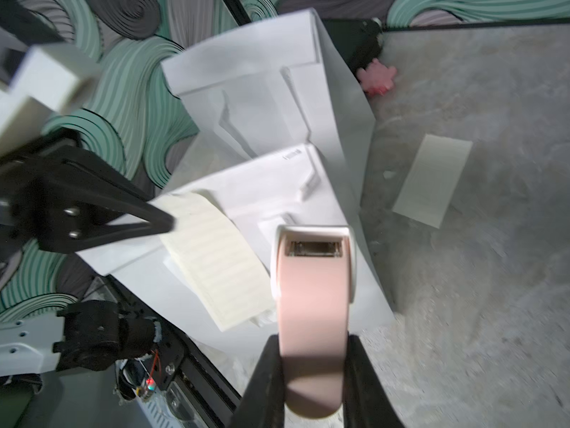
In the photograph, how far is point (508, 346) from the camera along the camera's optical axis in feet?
0.805

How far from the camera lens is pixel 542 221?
26.9 cm

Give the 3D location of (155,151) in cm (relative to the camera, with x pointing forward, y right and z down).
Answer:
(70.6, -35.1, -16.1)

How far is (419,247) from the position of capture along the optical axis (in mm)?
326

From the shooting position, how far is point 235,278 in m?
0.238

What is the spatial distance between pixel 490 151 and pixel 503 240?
0.129 meters

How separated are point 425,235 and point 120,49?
29.03 inches

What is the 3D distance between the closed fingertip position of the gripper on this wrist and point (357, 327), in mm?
250

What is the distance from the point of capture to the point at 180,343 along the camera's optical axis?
0.457m

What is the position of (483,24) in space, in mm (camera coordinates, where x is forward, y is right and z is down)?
(412, 378, -337)

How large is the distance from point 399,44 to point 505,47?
0.611ft

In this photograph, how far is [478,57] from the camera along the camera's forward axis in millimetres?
384

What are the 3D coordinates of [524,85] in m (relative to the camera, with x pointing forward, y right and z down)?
(0.332, 0.375, -0.188)

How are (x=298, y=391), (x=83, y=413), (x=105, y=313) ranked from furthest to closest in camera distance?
(x=83, y=413)
(x=105, y=313)
(x=298, y=391)

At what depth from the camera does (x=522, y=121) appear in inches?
12.45

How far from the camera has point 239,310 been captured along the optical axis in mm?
253

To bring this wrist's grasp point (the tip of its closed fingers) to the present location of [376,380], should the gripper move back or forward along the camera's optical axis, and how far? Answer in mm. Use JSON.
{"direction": "back", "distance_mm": 25}

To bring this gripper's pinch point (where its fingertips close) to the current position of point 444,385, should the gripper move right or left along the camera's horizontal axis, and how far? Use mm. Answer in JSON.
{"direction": "right", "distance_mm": 175}

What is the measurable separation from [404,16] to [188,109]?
49.2cm

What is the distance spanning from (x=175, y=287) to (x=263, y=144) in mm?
203

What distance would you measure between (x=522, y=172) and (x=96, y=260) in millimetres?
505

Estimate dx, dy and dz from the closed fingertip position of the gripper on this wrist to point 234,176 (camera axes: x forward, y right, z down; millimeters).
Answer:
(90, -48, -76)

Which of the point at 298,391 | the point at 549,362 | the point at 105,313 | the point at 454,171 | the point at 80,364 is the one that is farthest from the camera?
the point at 105,313

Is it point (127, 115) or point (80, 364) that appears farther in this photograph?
point (127, 115)

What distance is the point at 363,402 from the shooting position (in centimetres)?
6.2

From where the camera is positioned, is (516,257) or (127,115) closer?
(516,257)

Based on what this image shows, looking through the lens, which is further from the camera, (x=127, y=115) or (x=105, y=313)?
(x=127, y=115)
